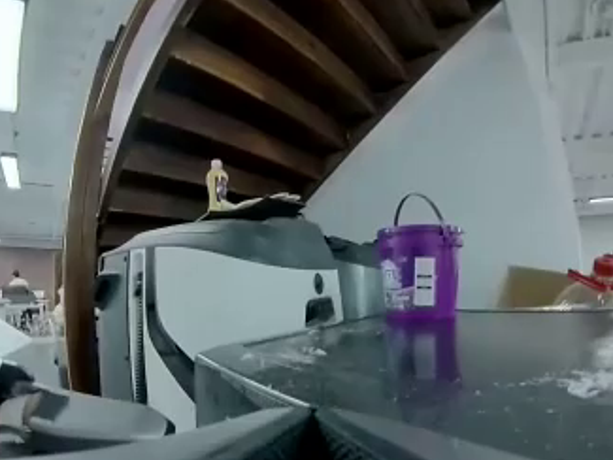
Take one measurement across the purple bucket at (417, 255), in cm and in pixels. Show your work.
Actual size ≈ 13.6 cm
Edges: (380, 258), (455, 258)
Size in the image = 455 - 380 = 75 px
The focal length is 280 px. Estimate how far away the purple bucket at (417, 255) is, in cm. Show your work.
Distance from the camera = focal length · actual size / size in the image = 280 · 13.6 / 75 = 50.8 cm
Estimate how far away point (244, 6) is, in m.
0.823
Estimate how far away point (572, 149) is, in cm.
281.7
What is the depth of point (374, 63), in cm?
134.2
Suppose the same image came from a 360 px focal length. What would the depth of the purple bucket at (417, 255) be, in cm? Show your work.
Distance from the camera = focal length · actual size / size in the image = 360 · 13.6 / 75 = 65.3 cm
